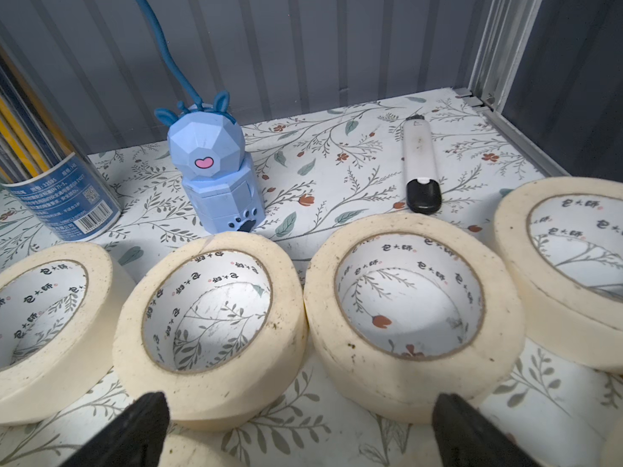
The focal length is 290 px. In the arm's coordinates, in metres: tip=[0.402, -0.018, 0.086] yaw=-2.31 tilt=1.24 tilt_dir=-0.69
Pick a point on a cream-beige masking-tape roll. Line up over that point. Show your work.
Cream-beige masking-tape roll: at (3, 345)
Where the gripper would land: (322, 458)
Error right in the picture: about -0.235 m
Error up in the picture: about 0.067 m
Picture right, in the arm's axes = (cos(yaw), sin(yaw)) = (cos(-2.31), sin(-2.31)) = (-0.674, -0.739)
Picture up, in the arm's axes = (-sin(yaw), cos(yaw)) = (0.739, -0.674)
Move = error right * picture right + error up * picture up = -0.235 * (-0.674, -0.739) + 0.067 * (0.739, -0.674) = (0.208, 0.129) m
Goal = tip + move = (0.402, -0.018) + (0.208, 0.129) = (0.610, 0.111) m
Distance to move = sqrt(0.208^2 + 0.129^2) = 0.245 m
Lined up before the move (within 0.02 m)? 0.245 >= 0.02, so no
